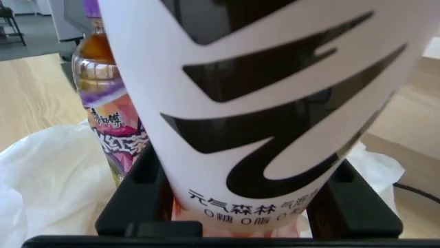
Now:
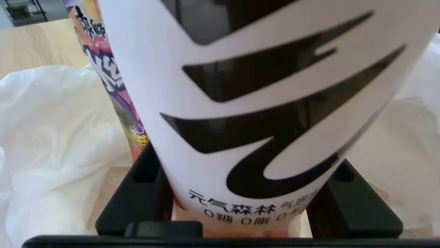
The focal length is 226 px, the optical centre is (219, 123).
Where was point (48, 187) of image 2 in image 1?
[46, 222]
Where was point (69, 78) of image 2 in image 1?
[70, 133]
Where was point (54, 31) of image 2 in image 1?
[39, 64]
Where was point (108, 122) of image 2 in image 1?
[97, 164]
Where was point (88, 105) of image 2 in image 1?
[82, 152]
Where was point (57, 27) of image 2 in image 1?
[42, 60]
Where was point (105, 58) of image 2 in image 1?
[108, 136]
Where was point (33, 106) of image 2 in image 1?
[41, 158]
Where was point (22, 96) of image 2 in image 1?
[34, 151]
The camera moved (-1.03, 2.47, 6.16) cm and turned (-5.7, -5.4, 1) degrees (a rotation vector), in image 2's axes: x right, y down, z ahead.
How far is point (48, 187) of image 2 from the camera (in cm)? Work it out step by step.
Match in image 1: (46, 222)
Lens distortion: small
With the camera's turn undone = (46, 222) rotated by (5.7, 5.4, -1) degrees = (84, 194)
Disparity in x = 84 - 48 = 36 px
Pixels from centre = 84 - 219 = -135 px
Depth = (focal length × move right - pixels from centre × move ahead) / disparity = (226 × (-1.03) - (-135) × 6.16) / 36 = (-232.78 - (-831.6)) / 36 = 598.82 / 36 = 16.6 cm
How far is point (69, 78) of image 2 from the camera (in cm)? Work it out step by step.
Match in image 1: (70, 133)
Lens distortion: small
With the camera's turn undone = (70, 133) rotated by (5.7, 5.4, -1) degrees = (99, 113)
Disparity in y = 113 - 78 = 35 px
Pixels from centre = 113 - 123 = -10 px
Depth = (focal length × move down - pixels from centre × move ahead) / disparity = (226 × 2.47 - (-10) × 6.16) / 35 = (558.22 - (-61.6)) / 35 = 619.82 / 35 = 17.7 cm
